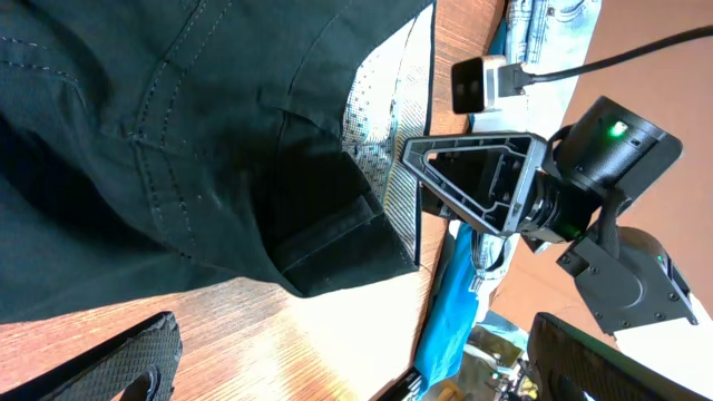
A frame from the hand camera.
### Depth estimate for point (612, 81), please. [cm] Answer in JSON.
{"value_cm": 70.2}

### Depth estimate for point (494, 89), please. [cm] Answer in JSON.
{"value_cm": 26.3}

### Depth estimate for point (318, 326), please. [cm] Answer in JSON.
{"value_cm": 35.9}

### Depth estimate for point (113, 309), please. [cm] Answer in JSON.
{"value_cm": 19.9}

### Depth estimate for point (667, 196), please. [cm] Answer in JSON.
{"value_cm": 66.5}

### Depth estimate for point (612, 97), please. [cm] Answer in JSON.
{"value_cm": 70.6}

